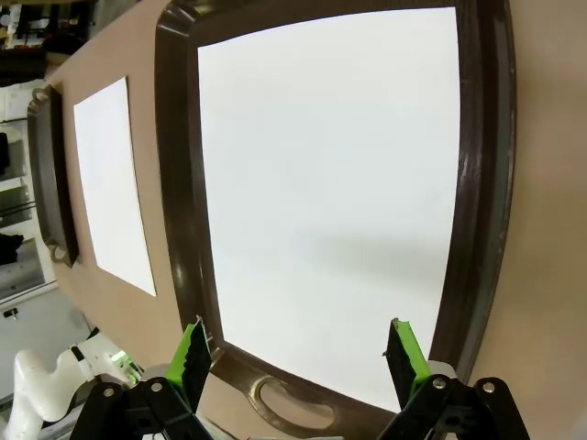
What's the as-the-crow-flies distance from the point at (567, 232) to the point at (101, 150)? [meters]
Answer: Roughly 0.541m
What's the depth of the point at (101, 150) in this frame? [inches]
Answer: Roughly 16.8in
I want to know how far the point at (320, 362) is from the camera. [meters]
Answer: Roughly 0.273m
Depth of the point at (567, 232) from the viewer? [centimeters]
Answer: Roughly 14.3cm
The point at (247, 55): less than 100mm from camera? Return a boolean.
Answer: False
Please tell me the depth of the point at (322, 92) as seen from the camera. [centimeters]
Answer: Roughly 20.7cm
